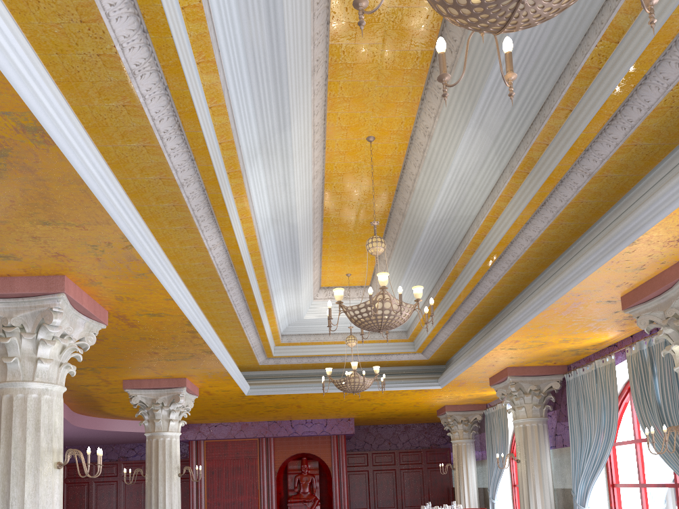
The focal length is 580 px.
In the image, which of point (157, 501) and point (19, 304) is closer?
point (19, 304)

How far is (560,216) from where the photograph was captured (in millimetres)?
5796

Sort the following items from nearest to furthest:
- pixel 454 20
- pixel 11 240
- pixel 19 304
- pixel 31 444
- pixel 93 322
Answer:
pixel 454 20 → pixel 11 240 → pixel 31 444 → pixel 19 304 → pixel 93 322

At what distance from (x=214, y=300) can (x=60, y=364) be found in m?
2.55

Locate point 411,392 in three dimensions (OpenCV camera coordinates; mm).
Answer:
(1530, 2849, 11977)

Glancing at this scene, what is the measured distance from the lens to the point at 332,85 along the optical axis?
5818 millimetres

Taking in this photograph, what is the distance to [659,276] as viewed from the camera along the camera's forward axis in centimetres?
572

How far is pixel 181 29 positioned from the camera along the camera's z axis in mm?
3876

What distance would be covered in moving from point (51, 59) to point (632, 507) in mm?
9227

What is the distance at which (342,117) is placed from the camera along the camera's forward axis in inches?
246

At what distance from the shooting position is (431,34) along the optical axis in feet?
17.4

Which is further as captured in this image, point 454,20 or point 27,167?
point 27,167

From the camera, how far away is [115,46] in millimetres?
3593

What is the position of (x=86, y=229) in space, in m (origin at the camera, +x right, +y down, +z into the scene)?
(-1.80, -0.17, 4.32)

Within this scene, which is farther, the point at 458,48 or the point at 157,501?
the point at 157,501

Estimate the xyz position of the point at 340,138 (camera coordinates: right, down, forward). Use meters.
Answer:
(0.01, -1.16, 6.57)

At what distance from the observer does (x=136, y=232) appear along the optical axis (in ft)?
15.0

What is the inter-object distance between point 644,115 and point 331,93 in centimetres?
271

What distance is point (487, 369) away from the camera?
9.92 m

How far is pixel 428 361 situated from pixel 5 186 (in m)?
9.29

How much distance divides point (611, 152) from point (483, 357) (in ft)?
15.6

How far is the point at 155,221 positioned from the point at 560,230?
393 cm

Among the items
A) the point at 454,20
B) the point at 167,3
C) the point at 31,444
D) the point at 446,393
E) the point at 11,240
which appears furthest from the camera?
the point at 446,393
